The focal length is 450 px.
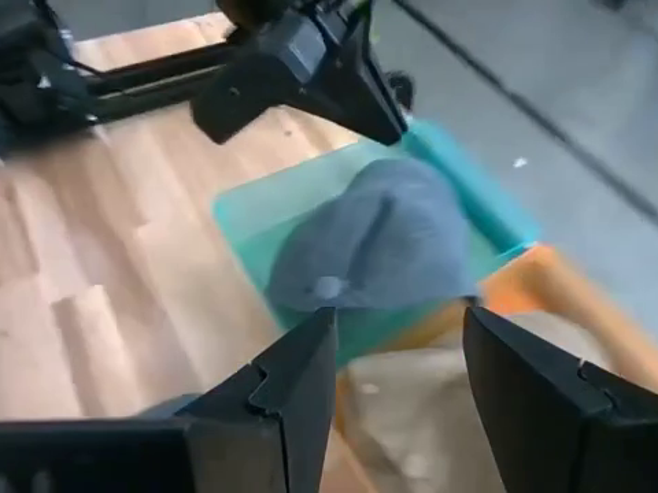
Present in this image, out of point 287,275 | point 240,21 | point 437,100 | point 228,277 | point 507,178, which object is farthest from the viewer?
point 437,100

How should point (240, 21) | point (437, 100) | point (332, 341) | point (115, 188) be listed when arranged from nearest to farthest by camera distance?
point (332, 341) < point (240, 21) < point (115, 188) < point (437, 100)

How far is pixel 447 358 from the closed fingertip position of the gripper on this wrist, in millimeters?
196

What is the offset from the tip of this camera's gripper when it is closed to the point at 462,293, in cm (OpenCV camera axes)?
(7.2, 1.3, 19.0)

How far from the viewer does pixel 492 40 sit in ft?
7.711

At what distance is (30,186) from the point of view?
1.652 feet

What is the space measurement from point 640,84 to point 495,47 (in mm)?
763

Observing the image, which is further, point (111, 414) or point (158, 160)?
point (158, 160)

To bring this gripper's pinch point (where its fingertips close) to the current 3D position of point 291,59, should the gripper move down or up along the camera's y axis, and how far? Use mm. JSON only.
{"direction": "up", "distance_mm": 87}

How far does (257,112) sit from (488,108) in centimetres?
207.0

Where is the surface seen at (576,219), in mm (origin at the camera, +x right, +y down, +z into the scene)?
(945, -103, 1629)

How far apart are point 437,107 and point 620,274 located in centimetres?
104.2

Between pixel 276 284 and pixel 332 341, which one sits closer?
pixel 332 341

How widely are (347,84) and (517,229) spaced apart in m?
0.267

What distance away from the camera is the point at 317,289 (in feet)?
1.017

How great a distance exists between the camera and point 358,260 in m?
0.321

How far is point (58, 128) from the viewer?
1.745ft

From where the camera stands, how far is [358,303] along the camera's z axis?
0.984ft

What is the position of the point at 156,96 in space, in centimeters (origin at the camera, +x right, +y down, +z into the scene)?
(-21.5, -18.9, 57.9)

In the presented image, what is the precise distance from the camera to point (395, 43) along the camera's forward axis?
2.301m

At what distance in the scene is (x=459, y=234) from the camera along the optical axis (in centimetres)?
33.7

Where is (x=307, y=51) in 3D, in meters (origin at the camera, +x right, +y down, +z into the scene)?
(-0.008, -0.076, 0.173)

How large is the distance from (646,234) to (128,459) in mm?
1979

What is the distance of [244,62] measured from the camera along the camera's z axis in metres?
0.165

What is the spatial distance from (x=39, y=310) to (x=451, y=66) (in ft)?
7.226

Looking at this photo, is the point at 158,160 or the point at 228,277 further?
the point at 158,160

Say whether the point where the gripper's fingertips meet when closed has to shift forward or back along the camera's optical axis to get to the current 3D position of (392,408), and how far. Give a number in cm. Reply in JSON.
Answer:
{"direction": "forward", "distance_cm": 18.6}
